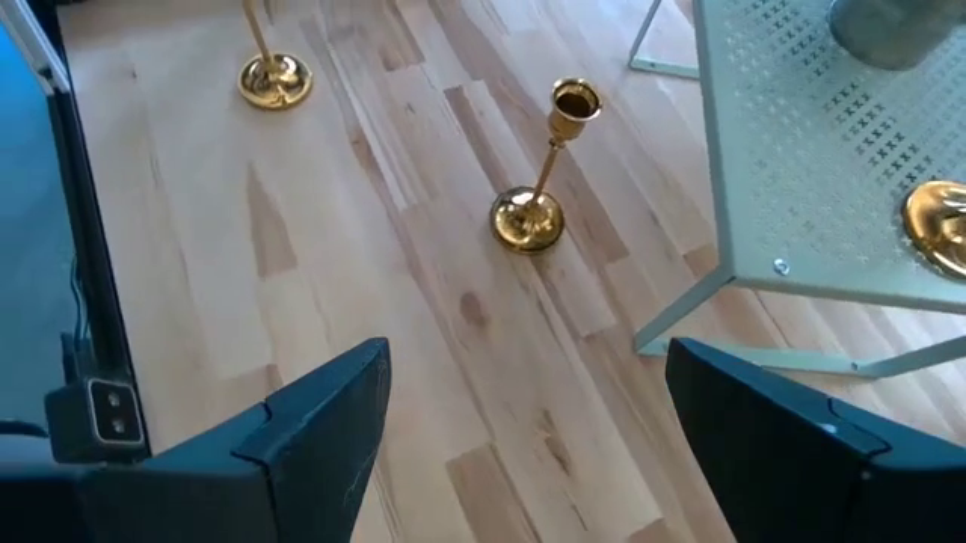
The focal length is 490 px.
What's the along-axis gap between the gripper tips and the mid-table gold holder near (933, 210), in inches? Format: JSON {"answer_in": 7.7}
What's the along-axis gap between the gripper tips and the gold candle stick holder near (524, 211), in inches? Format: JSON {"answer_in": 12.7}
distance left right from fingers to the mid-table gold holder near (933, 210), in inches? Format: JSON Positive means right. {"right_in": 10.2}
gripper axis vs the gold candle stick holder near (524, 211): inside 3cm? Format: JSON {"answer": false}
